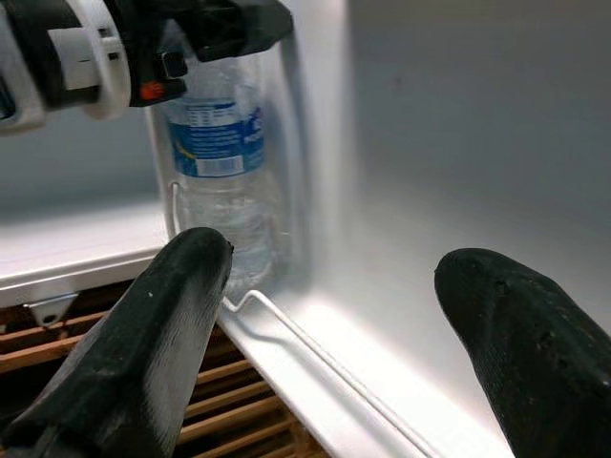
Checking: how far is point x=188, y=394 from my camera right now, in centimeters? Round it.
Approximately 8 centimeters.
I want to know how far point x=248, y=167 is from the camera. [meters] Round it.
Roughly 0.26 meters.
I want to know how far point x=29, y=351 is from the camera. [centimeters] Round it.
Its depth is about 34 centimeters.
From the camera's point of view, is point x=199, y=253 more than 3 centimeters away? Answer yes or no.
Yes.
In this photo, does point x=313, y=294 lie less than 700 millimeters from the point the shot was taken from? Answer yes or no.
Yes.
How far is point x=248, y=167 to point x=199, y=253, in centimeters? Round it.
18 centimeters or so.
